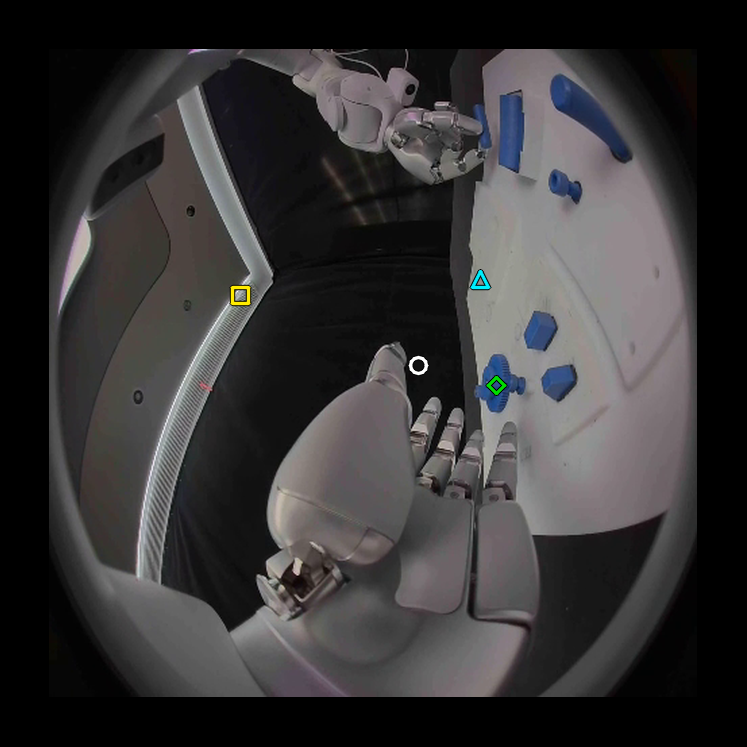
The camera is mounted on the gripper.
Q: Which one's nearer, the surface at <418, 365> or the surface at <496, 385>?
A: The surface at <496, 385>.
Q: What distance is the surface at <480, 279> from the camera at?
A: 25.4 centimetres.
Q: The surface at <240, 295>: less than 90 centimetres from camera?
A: Nope.
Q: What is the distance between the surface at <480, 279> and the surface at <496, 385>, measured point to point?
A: 16.5 centimetres.
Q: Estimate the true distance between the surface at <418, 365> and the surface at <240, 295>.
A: 149.8 centimetres.
